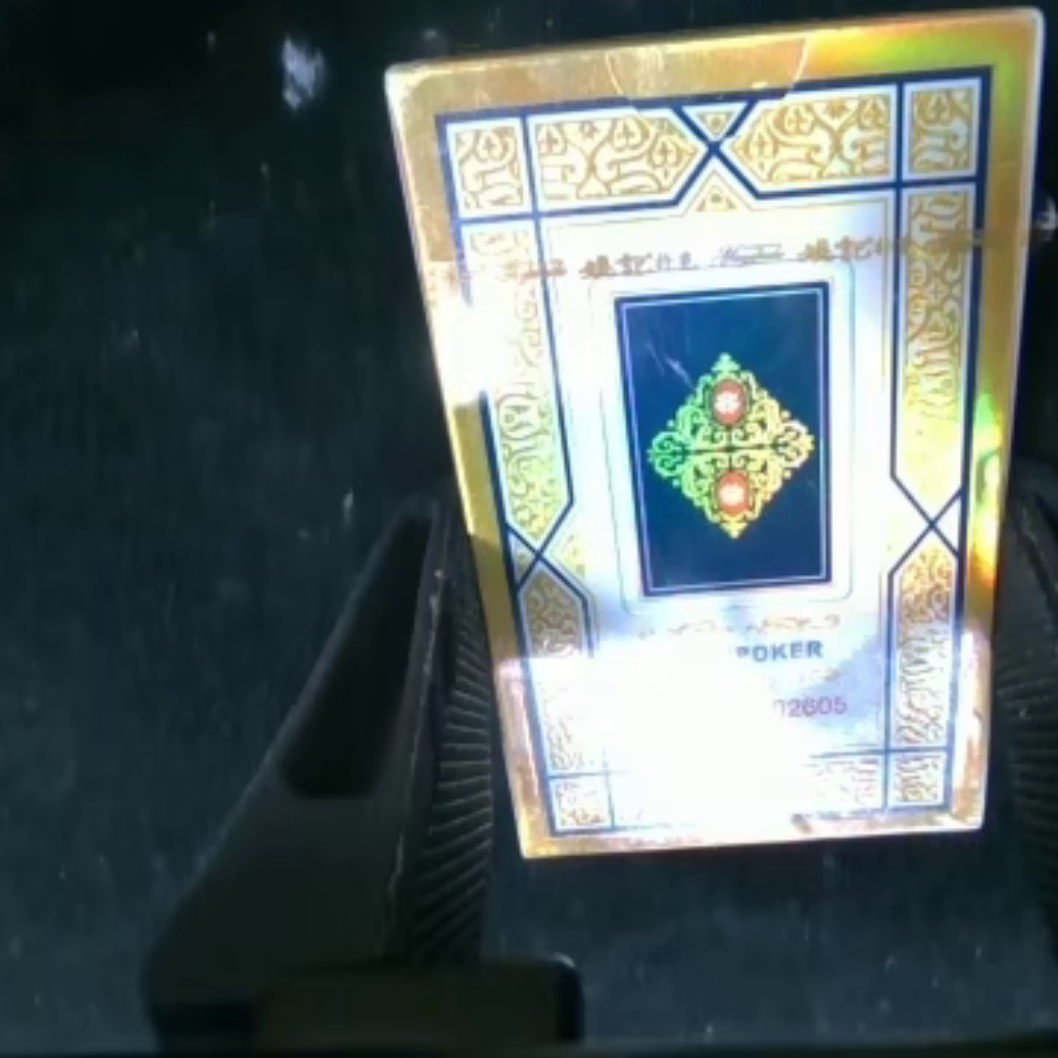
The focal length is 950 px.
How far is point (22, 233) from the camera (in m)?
0.107
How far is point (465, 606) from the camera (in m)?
0.110
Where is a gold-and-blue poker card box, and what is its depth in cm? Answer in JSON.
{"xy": [715, 207], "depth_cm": 9.4}
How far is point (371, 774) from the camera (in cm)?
8.3
